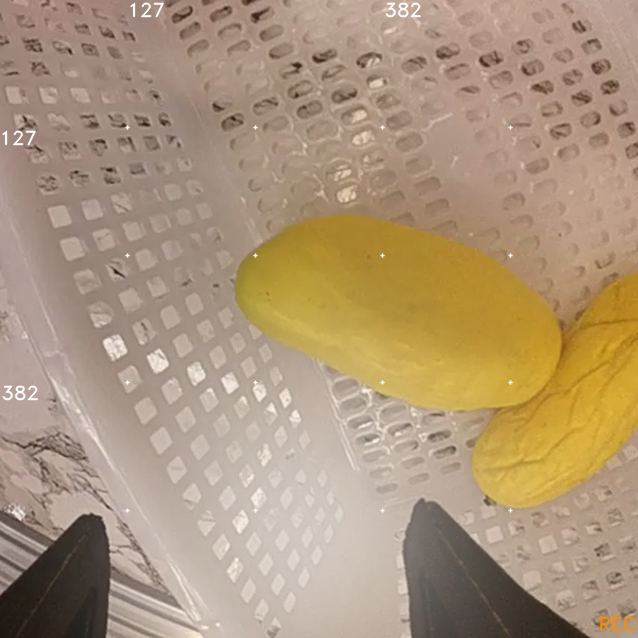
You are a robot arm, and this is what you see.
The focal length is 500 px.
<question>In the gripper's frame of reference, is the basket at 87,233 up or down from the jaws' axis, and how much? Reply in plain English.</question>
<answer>Move 3.9 cm up.</answer>
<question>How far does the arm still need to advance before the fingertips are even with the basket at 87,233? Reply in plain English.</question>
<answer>7.5 cm from the fingertips.</answer>
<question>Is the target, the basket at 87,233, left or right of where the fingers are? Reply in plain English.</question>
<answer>Left!</answer>
